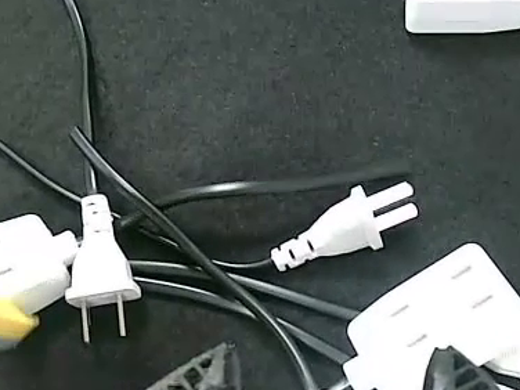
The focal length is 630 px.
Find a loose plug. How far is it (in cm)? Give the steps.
Pixel: (349, 221)
Edges: (310, 260), (409, 185)
Size in pixels = √((409 − 310)² + (260 − 185)²) = 124 px
True size ≈ 4.3 cm
Distance = focal length × true size / size in pixels = 630 × 4.3 / 124 = 21.8 cm
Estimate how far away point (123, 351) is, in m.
0.216
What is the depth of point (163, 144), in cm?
24.6
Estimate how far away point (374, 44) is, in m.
0.259
